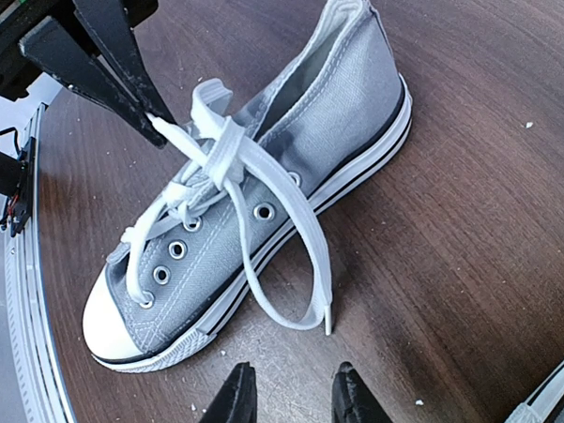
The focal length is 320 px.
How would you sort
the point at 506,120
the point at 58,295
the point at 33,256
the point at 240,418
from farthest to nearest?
the point at 33,256 → the point at 58,295 → the point at 506,120 → the point at 240,418

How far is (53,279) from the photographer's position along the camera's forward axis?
0.28 m

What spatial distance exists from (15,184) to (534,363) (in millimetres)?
612

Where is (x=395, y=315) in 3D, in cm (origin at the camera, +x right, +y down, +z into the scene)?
(5.3, 4.9, 13.8)

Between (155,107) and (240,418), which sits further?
(155,107)

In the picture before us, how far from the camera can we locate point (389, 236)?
0.493 feet

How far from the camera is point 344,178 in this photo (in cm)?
15.1

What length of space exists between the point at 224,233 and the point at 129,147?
0.19m

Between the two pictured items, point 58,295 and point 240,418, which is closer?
point 240,418

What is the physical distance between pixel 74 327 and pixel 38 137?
0.40 meters

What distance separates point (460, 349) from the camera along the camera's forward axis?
0.390ft

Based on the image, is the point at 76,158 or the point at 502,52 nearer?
the point at 502,52

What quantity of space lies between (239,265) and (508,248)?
0.13 metres

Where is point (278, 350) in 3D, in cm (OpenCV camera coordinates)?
(-0.2, 7.3, 15.7)

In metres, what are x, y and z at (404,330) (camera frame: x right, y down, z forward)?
(0.057, 0.056, 0.133)

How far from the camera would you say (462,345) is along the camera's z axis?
0.12 metres

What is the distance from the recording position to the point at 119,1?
9.8 centimetres

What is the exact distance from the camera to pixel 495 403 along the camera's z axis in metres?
0.10

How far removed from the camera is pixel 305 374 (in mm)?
147

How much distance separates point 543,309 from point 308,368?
0.389 ft

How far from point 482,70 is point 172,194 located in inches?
7.24

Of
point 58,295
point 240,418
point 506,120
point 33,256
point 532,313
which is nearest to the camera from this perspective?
point 240,418

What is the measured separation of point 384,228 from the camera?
0.15 meters
